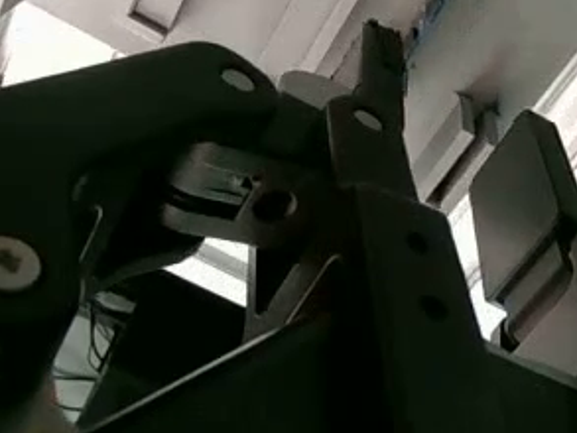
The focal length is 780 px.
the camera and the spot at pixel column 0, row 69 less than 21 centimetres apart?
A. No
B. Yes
A. No

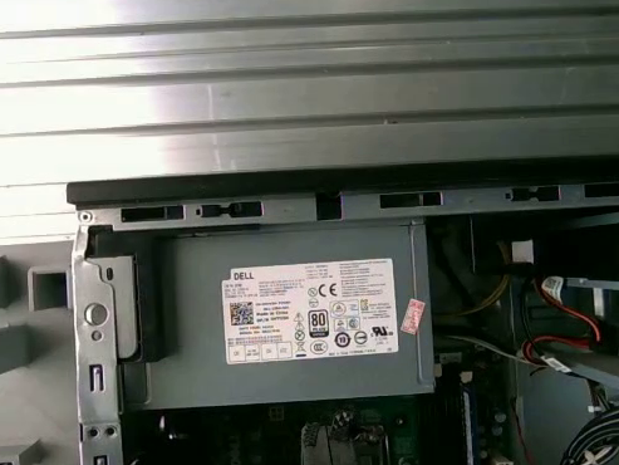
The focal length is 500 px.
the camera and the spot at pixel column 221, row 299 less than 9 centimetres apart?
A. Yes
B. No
B. No

